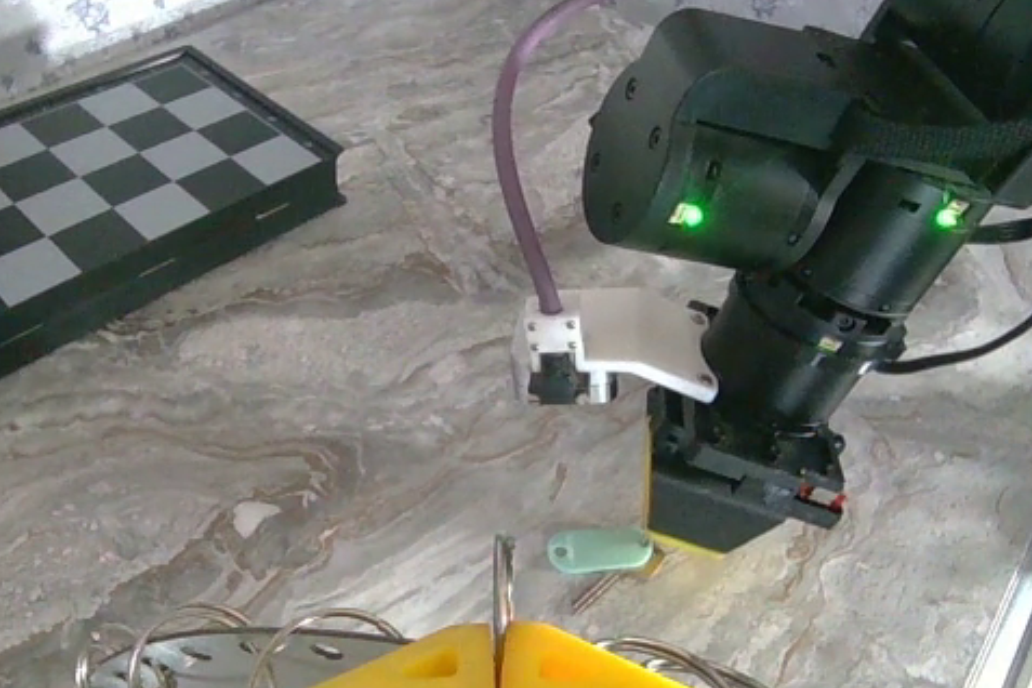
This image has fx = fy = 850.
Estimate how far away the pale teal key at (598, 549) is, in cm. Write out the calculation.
True span ≈ 4.9 cm
Opposite edges: (550, 554), (654, 545)
Span in the image = sqrt((654 - 550)^2 + (554 - 545)^2) = 104 px
Distance from the camera = focal length * true span / span in the image = 850 * 4.9 / 104 = 40.0 cm
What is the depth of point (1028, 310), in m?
0.534
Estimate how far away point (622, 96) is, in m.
0.261
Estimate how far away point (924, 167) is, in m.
0.240
